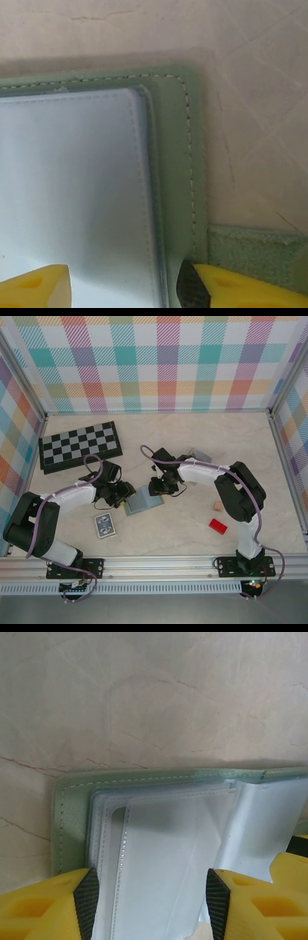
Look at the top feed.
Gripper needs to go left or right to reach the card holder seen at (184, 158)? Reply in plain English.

Relative to the gripper, the card holder seen at (184, 158) is on the right.

